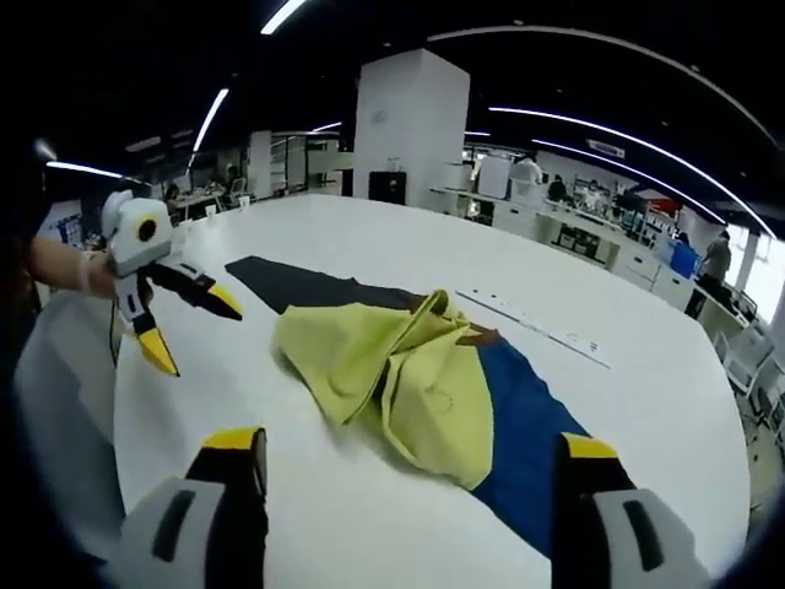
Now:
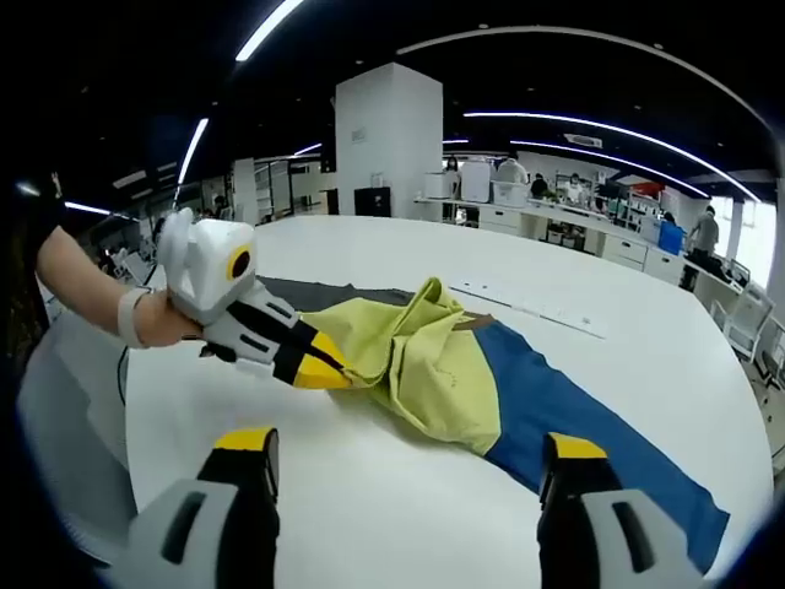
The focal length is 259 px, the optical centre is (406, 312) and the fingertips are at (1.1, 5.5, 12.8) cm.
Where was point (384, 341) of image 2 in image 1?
[381, 356]
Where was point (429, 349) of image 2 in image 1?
[427, 369]
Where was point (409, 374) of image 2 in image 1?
[402, 398]
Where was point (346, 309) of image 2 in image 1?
[344, 314]
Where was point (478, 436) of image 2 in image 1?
[468, 470]
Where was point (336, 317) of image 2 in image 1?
[333, 321]
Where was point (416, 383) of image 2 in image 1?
[409, 408]
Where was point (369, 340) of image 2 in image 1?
[365, 351]
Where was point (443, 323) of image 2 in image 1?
[446, 338]
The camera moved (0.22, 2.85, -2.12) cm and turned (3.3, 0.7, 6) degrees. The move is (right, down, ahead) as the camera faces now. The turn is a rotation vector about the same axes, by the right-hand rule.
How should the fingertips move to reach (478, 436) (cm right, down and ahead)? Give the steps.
Match in image 1: (468, 470)
Lens distortion: too large to triangulate
Estimated depth ≈ 18.1 cm
Right of the camera ≈ 5.6 cm
Down from the camera ≈ 9.7 cm
From the fingertips = (right, down, depth) - fingertips = (5.6, 9.7, 18.1) - (1.1, 5.5, 12.8) = (4.5, 4.2, 5.3) cm
Is that point where the fingertips would close? no
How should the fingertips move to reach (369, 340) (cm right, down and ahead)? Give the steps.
Match in image 1: (365, 351)
Lens distortion: small
With the camera's turn undone = (365, 351) rotated by (-3.3, -0.7, -6) degrees = (366, 371)
Disparity in y = 371 - 340 = 31 px
Pixels from centre = 371 - 312 = 59 px
Depth = (focal length * move down - pixels from centre * move ahead) / disparity = (259 * 2.85 - 59 * (-2.12)) / 31 = (738.15 - (-125.08)) / 31 = 863.23 / 31 = 27.8 cm
Right of the camera = (x - centre x) * depth / focal length = (369 - 406) * 27.8 / 259 = -4.0 cm
Down from the camera = (y - centre y) * depth / focal length = (340 - 312) * 27.8 / 259 = 3.0 cm
From the fingertips = (right, down, depth) - fingertips = (-4.0, 3.0, 27.8) - (1.1, 5.5, 12.8) = (-5.1, -2.5, 15.0) cm
Is that point where the fingertips would close? no
